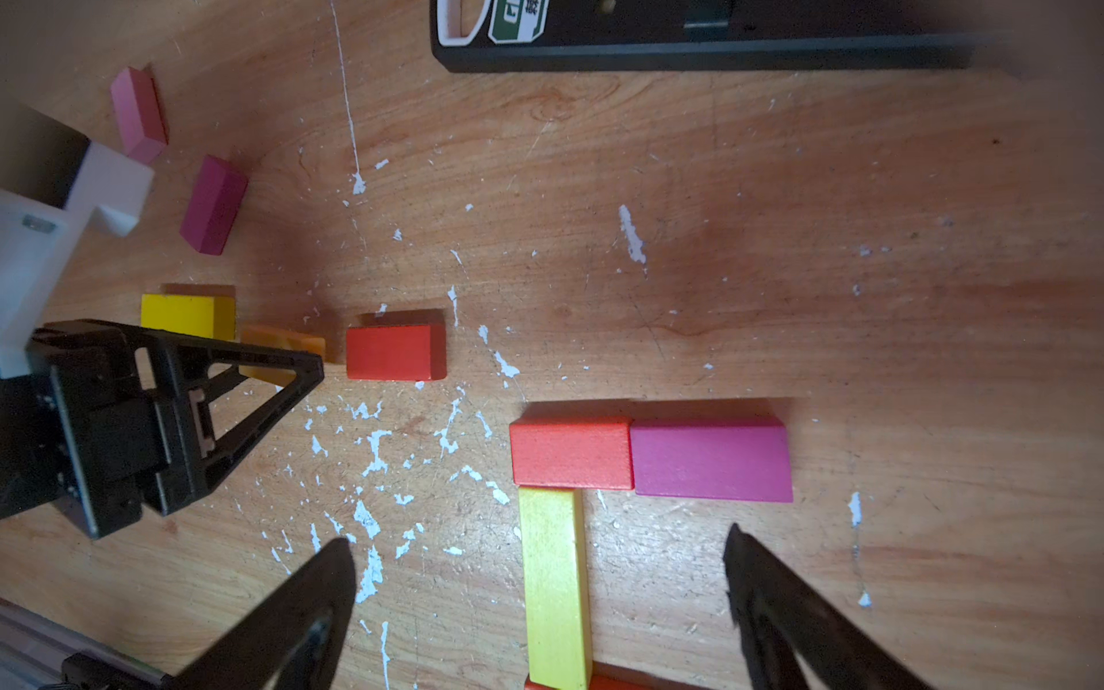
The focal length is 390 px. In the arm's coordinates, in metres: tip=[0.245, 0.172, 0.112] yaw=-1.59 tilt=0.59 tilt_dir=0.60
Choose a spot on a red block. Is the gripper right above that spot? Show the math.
Red block: at (569, 453)
Where the gripper would land: (612, 460)
Gap right in the image ≈ -0.020 m
Gap up in the image ≈ 0.001 m
Image right, in the arm's axes = (cos(yaw), sin(yaw)) = (cos(-1.59), sin(-1.59)) = (-0.019, -1.000)
Image up, in the arm's axes = (-sin(yaw), cos(yaw)) = (1.000, -0.019)
Move = gap right × image right + gap up × image up = -0.020 × (-0.019, -1.000) + 0.001 × (1.000, -0.019) = (0.001, 0.020) m
New position = tip + move = (0.245, 0.172) + (0.001, 0.020) = (0.246, 0.192) m
Distance to move = √(0.001² + 0.020²) = 0.02002 m
Lined up (within 0.02 m)? 0.02002 ≥ 0.02, so no
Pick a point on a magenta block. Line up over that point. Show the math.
Magenta block: at (711, 456)
Where the gripper would land: (612, 460)
Gap right in the image ≈ 0.041 m
Gap up in the image ≈ 0.006 m
Image right, in the arm's axes = (cos(yaw), sin(yaw)) = (cos(-1.59), sin(-1.59)) = (-0.019, -1.000)
Image up, in the arm's axes = (-sin(yaw), cos(yaw)) = (1.000, -0.019)
Move = gap right × image right + gap up × image up = 0.041 × (-0.019, -1.000) + 0.006 × (1.000, -0.019) = (0.005, -0.041) m
New position = tip + move = (0.245, 0.172) + (0.005, -0.041) = (0.250, 0.131) m
Distance to move = √(0.005² + (-0.041)²) = 0.041 m
Lined up to begin with (within 0.02 m)? 0.041 ≥ 0.02, so no
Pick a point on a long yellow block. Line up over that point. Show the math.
Long yellow block: at (555, 590)
Where the gripper would land: (612, 460)
Gap right in the image ≈ -0.028 m
Gap up in the image ≈ -0.062 m
Image right, in the arm's axes = (cos(yaw), sin(yaw)) = (cos(-1.59), sin(-1.59)) = (-0.019, -1.000)
Image up, in the arm's axes = (-sin(yaw), cos(yaw)) = (1.000, -0.019)
Move = gap right × image right + gap up × image up = -0.028 × (-0.019, -1.000) + (-0.062) × (1.000, -0.019) = (-0.061, 0.029) m
New position = tip + move = (0.245, 0.172) + (-0.061, 0.029) = (0.184, 0.201) m
Distance to move = √((-0.061)² + 0.029²) = 0.068 m
Lined up to begin with (within 0.02 m)? 0.068 ≥ 0.02, so no
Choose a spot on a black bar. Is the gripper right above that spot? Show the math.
Black bar: at (700, 50)
Where the gripper would land: (612, 460)
Gap right in the image ≈ 0.037 m
Gap up in the image ≈ 0.164 m
Image right, in the arm's axes = (cos(yaw), sin(yaw)) = (cos(-1.59), sin(-1.59)) = (-0.019, -1.000)
Image up, in the arm's axes = (-sin(yaw), cos(yaw)) = (1.000, -0.019)
Move = gap right × image right + gap up × image up = 0.037 × (-0.019, -1.000) + 0.164 × (1.000, -0.019) = (0.163, -0.040) m
New position = tip + move = (0.245, 0.172) + (0.163, -0.040) = (0.408, 0.132) m
Distance to move = √(0.163² + (-0.040)²) = 0.168 m
Lined up (within 0.02 m)? 0.168 ≥ 0.02, so no
